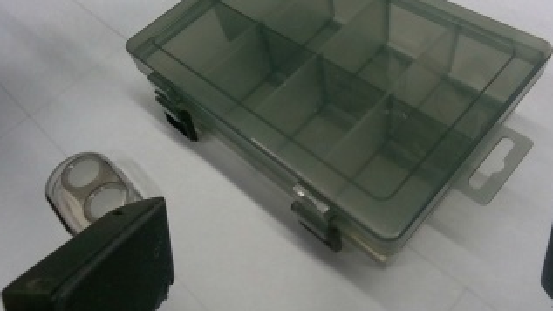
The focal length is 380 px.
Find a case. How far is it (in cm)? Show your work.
Position in the image: (91, 187)
Opposite edges: (51, 207), (120, 169)
Size in the image = sqrt((120 - 51)**2 + (207 - 169)**2) = 79 px
Actual size ~ 4.3 cm
Depth = focal length * actual size / size in the image = 380 * 4.3 / 79 = 20.7 cm
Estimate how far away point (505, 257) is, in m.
0.188
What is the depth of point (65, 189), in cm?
22.0
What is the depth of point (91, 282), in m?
0.062
